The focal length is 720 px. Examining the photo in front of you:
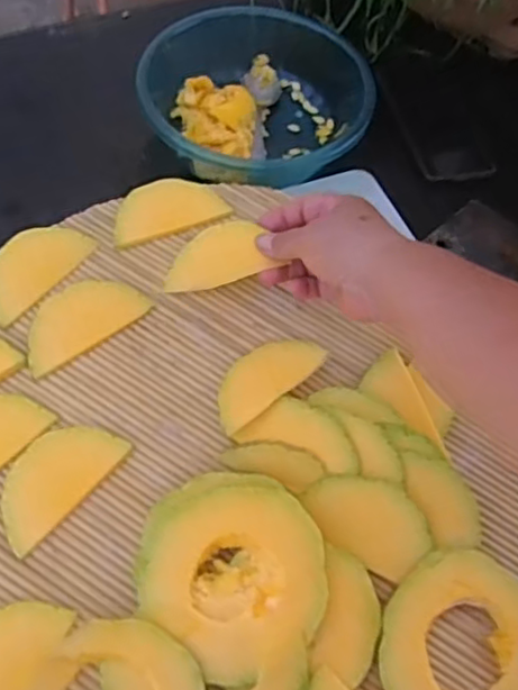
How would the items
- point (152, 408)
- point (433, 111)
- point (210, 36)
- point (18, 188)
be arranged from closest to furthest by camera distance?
point (152, 408)
point (18, 188)
point (210, 36)
point (433, 111)

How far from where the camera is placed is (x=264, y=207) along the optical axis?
0.58 metres

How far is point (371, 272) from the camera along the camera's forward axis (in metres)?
0.44

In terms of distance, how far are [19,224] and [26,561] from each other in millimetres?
335

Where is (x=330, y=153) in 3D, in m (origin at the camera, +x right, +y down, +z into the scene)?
(0.068, -0.181, 0.678)

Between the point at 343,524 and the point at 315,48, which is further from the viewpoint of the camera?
the point at 315,48

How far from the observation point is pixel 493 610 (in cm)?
48.6

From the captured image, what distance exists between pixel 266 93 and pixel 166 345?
0.36 meters

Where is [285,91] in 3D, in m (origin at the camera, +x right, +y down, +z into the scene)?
(0.029, -0.273, 0.767)

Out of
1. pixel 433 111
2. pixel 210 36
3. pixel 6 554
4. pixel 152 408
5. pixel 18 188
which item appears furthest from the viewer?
pixel 433 111

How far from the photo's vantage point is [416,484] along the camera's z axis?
48.9 centimetres

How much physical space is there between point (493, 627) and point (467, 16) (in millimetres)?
578

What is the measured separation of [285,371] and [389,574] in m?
0.15

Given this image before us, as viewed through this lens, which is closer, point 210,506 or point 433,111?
point 210,506

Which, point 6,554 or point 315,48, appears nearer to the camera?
point 6,554

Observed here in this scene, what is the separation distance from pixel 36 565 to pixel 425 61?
70.7 centimetres

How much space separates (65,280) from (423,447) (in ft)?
0.92

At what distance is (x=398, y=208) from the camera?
26.92 inches

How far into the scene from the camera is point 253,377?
1.672 feet

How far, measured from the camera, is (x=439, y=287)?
40.3 cm

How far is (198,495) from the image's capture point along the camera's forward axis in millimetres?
460

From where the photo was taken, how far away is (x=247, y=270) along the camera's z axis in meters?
0.53

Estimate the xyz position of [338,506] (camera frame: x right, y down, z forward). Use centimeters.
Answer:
(5.2, 10.5, 48.4)
